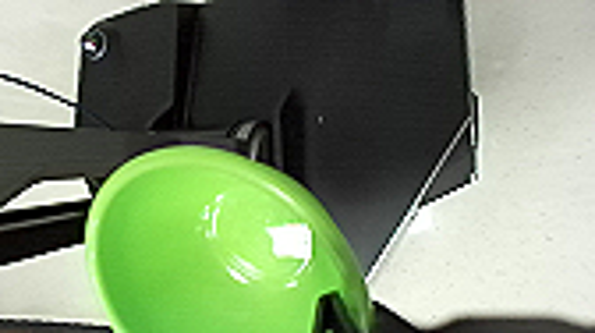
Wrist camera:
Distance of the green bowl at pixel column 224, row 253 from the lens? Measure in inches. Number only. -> 7.0
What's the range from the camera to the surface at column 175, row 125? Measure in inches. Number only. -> 20.1
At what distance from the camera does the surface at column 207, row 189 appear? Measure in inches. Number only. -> 6.6
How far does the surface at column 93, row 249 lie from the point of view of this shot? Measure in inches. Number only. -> 6.2
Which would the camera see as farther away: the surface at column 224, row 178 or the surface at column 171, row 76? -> surface at column 171, row 76
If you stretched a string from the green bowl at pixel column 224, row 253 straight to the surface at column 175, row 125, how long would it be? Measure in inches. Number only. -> 15.1
